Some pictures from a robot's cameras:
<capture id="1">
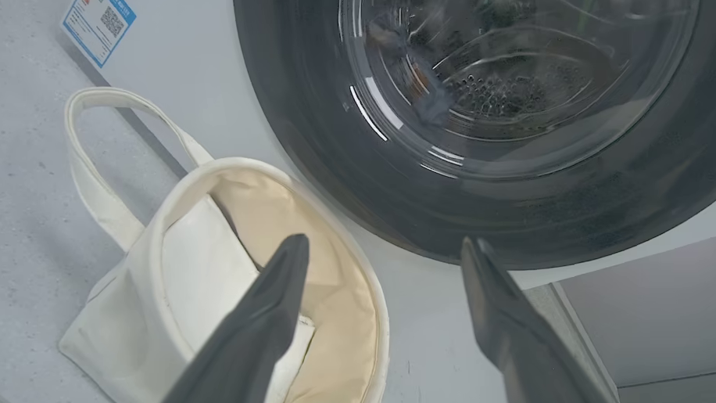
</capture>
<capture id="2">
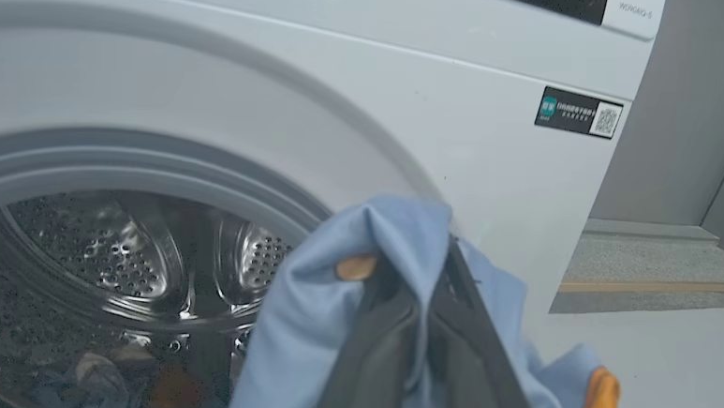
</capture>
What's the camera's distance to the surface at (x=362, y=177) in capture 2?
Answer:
11.0 in
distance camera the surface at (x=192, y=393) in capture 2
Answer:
19.3 in
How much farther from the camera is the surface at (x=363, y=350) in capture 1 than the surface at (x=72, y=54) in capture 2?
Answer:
10.0 in
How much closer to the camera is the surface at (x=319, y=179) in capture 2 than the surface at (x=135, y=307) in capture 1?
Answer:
2.0 in
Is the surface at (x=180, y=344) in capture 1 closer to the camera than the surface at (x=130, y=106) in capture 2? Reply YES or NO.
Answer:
NO
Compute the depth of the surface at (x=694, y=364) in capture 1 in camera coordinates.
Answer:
52.3 in
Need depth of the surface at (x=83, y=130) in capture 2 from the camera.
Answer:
9.3 in
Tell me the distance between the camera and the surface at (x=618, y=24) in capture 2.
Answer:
11.5 in
